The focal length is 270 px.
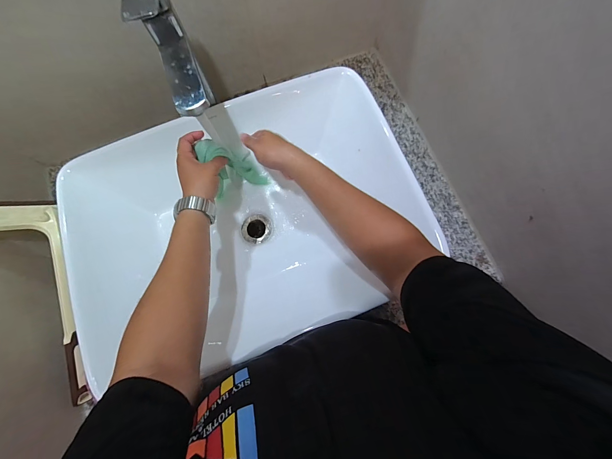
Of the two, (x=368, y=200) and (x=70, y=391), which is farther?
(x=70, y=391)

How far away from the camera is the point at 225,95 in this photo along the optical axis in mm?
607

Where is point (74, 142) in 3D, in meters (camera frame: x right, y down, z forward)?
(-0.479, -0.179, 0.557)

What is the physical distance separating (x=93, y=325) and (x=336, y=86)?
0.57 meters

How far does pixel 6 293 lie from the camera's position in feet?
1.42

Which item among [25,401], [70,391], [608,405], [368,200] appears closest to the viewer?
[608,405]

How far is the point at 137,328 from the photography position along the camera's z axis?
0.30 metres

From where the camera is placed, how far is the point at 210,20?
1.492ft

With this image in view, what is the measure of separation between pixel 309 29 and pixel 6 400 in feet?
2.65

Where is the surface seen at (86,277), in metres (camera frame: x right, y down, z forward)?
(-0.365, 0.080, 0.446)

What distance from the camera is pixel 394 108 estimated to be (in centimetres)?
61.6

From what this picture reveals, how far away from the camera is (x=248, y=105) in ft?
1.66

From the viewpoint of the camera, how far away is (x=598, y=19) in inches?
10.67

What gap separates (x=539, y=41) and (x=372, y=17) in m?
0.35

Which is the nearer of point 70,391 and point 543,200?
point 543,200

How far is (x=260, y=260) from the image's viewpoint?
52.3 cm

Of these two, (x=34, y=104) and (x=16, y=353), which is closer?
(x=16, y=353)

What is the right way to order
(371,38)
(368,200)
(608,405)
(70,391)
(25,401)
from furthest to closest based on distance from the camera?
(371,38) > (70,391) > (25,401) > (368,200) > (608,405)

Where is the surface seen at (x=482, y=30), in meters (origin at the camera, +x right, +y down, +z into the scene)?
(0.249, -0.281, 0.380)

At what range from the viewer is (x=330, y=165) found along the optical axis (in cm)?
53.6

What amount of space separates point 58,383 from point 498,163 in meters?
0.82

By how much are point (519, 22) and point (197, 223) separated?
0.48 meters

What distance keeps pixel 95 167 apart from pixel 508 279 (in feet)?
2.60
